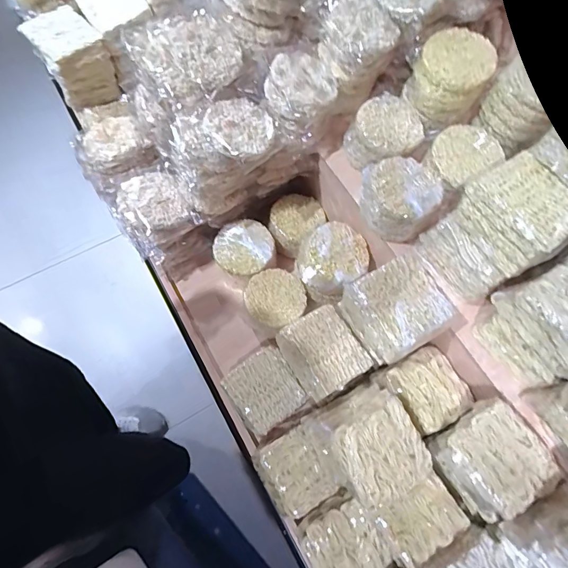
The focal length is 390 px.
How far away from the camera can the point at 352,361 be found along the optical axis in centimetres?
61.0

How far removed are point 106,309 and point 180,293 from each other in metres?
0.876

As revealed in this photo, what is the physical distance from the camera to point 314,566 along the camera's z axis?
1.972 feet

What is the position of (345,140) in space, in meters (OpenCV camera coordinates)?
(0.109, -0.254, 0.695)

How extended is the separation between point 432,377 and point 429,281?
0.166 m

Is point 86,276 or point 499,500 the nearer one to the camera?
point 499,500

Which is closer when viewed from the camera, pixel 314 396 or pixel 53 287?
pixel 314 396

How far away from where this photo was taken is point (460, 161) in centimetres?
62.5

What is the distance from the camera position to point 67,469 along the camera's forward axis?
627 millimetres

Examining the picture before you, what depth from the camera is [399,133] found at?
636 mm

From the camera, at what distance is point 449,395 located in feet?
1.985

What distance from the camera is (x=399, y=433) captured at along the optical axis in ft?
1.689

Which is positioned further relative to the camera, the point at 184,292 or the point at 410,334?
the point at 184,292

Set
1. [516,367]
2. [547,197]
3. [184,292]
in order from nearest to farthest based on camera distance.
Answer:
[547,197] < [516,367] < [184,292]

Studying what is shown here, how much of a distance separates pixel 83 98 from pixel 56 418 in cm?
65.8

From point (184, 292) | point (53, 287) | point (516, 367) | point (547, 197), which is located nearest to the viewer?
point (547, 197)

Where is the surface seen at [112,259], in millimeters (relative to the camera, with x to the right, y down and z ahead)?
(-676, -97, 1548)

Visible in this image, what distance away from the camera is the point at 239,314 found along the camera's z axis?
794 millimetres

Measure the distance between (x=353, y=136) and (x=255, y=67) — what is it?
7.81 inches

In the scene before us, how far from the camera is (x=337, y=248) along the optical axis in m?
0.684

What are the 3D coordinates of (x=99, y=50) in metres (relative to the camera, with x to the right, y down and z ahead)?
(-0.365, -0.464, 0.778)

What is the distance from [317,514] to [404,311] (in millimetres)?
364

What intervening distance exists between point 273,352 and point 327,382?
0.468ft
